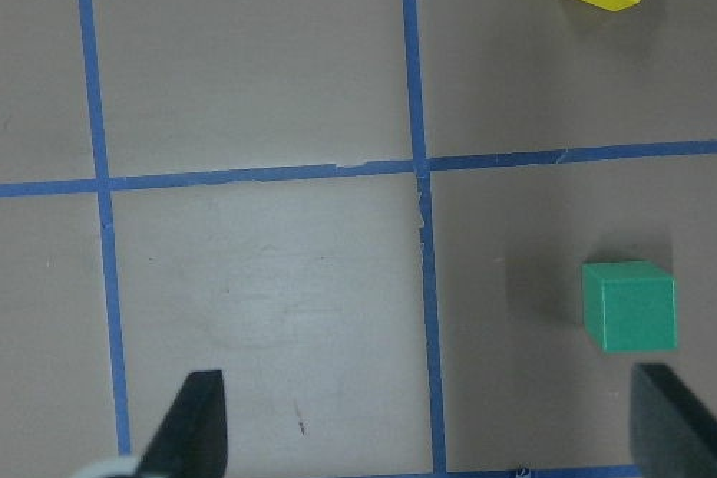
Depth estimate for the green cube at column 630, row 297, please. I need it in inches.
17
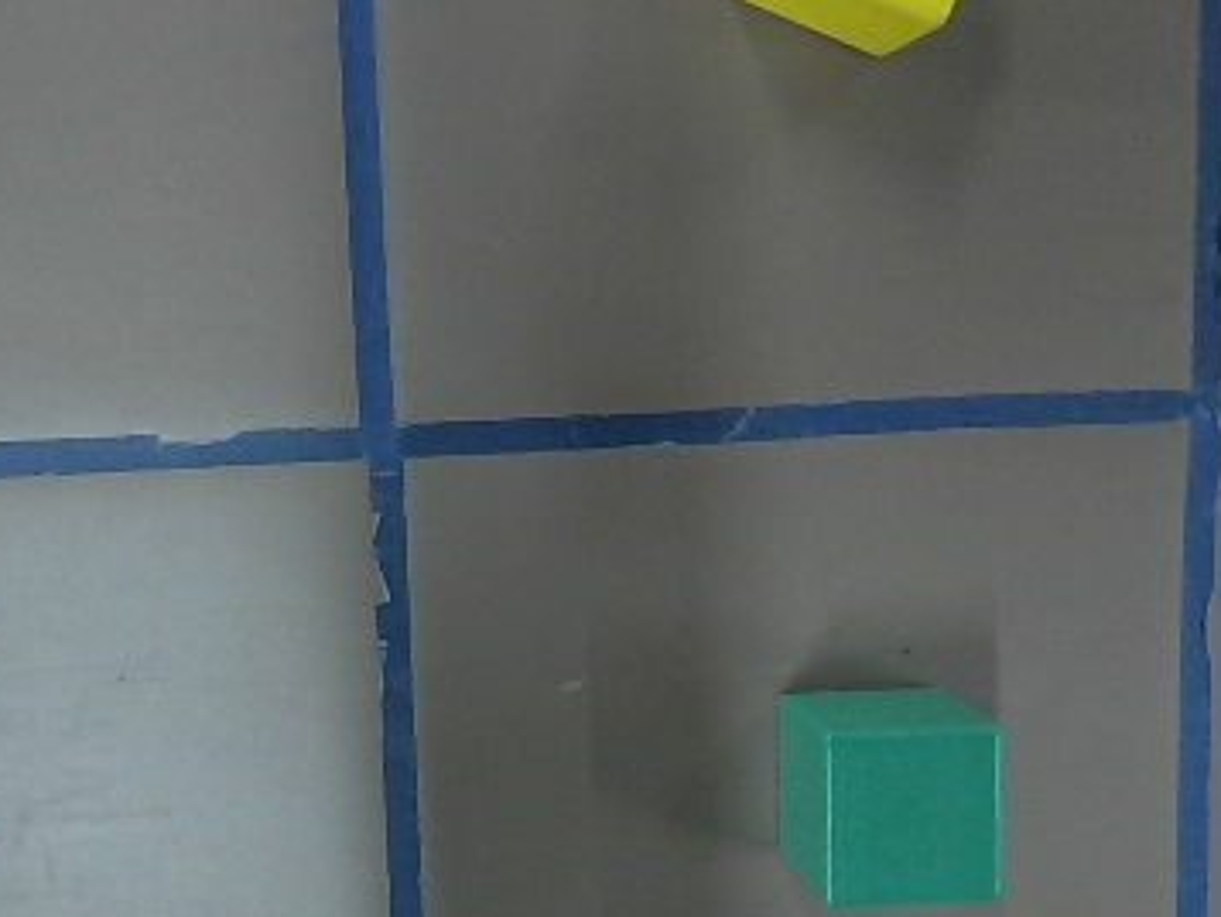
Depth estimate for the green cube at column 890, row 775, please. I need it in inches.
16
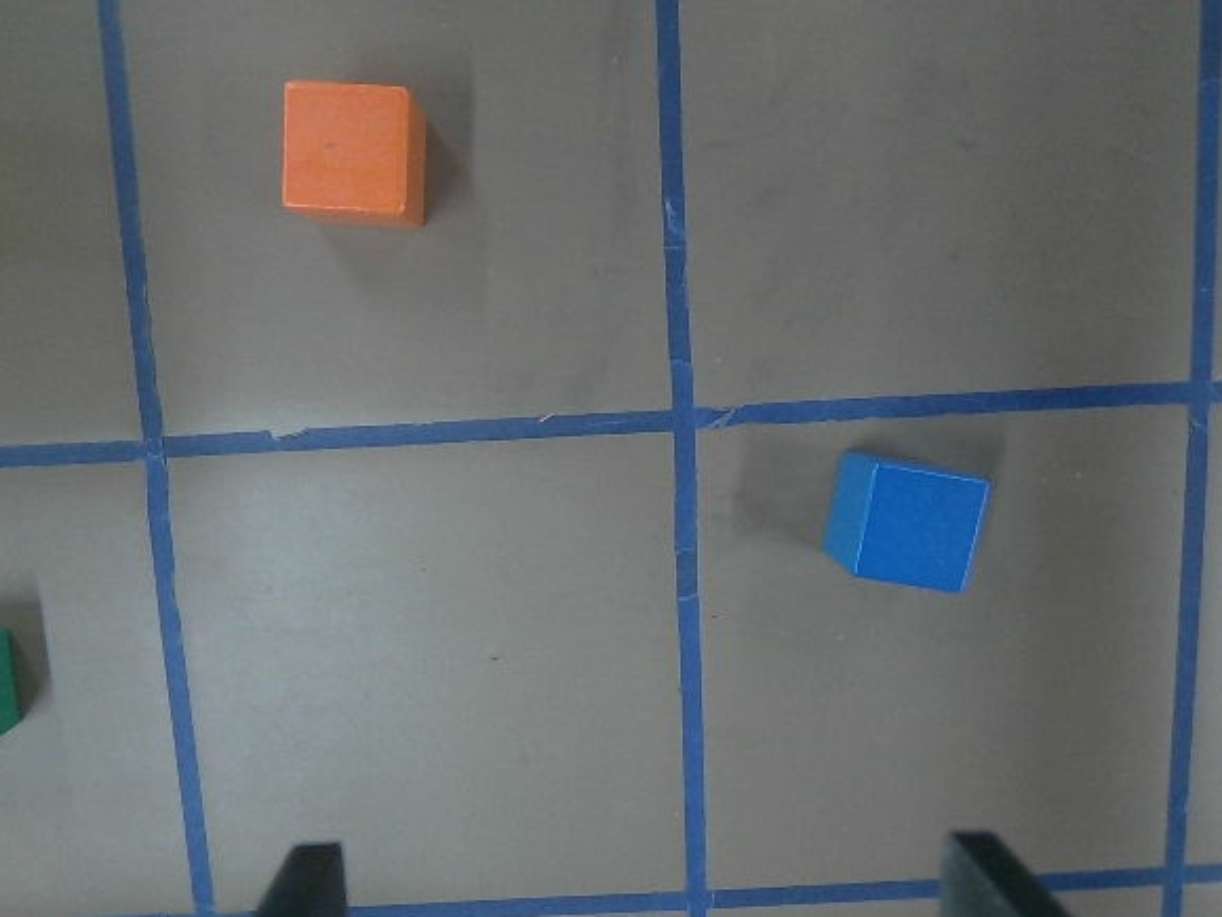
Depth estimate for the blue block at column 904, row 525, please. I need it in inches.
16
